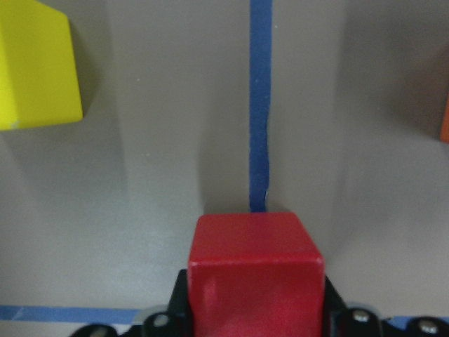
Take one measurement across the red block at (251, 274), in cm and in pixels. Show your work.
Actual size ≈ 5.1 cm
Edges: (187, 274), (324, 274)
Apparent size = 324 - 187 = 137 px
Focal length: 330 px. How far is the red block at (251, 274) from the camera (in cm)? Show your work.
Depth = focal length · actual size / apparent size = 330 · 5.1 / 137 = 12.3 cm
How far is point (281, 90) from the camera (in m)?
0.152
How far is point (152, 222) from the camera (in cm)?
17.0
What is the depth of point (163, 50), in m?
0.151
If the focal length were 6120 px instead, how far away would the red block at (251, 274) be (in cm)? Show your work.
Depth = focal length · actual size / apparent size = 6120 · 5.1 / 137 = 227.8 cm
